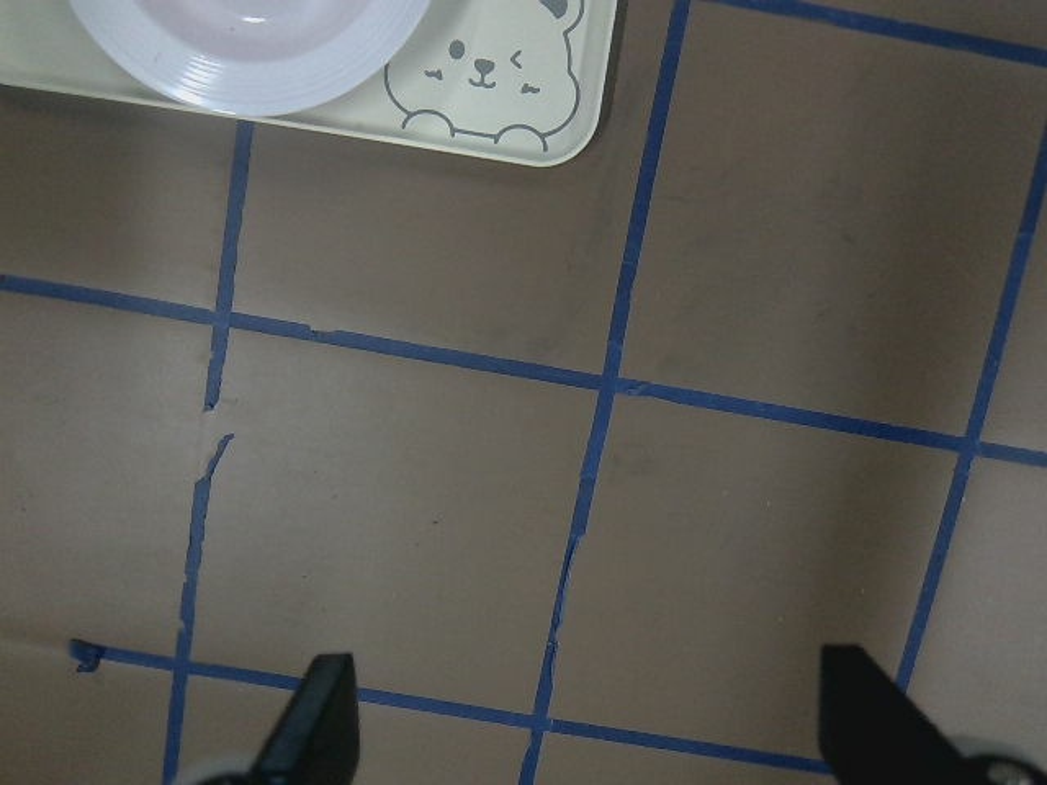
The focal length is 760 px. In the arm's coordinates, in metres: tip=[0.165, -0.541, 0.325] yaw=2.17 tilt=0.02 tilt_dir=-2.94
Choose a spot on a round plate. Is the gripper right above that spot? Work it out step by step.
Round plate: at (256, 58)
Spot straight below the gripper: (543, 433)
Error right in the image ≈ -0.164 m
Error up in the image ≈ 0.228 m
Image right, in the arm's axes = (cos(yaw), sin(yaw)) = (cos(2.17), sin(2.17)) = (-0.564, 0.826)
Image up, in the arm's axes = (-sin(yaw), cos(yaw)) = (-0.826, -0.564)
Move = error right * image right + error up * image up = -0.164 * (-0.564, 0.826) + 0.228 * (-0.826, -0.564) = (-0.096, -0.264) m
New position = tip + move = (0.165, -0.541) + (-0.096, -0.264) = (0.069, -0.805) m
Distance to move = sqrt((-0.096)^2 + (-0.264)^2) = 0.281 m
Lined up (within 0.02 m)? 0.281 >= 0.02, so no
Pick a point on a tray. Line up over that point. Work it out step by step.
Tray: at (499, 80)
Spot straight below the gripper: (543, 433)
Error right in the image ≈ -0.022 m
Error up in the image ≈ 0.214 m
Image right, in the arm's axes = (cos(yaw), sin(yaw)) = (cos(2.17), sin(2.17)) = (-0.564, 0.826)
Image up, in the arm's axes = (-sin(yaw), cos(yaw)) = (-0.826, -0.564)
Move = error right * image right + error up * image up = -0.022 * (-0.564, 0.826) + 0.214 * (-0.826, -0.564) = (-0.164, -0.139) m
New position = tip + move = (0.165, -0.541) + (-0.164, -0.139) = (0.001, -0.680) m
Distance to move = sqrt((-0.164)^2 + (-0.139)^2) = 0.215 m
Lined up already (within 0.02 m)? 0.215 >= 0.02, so no
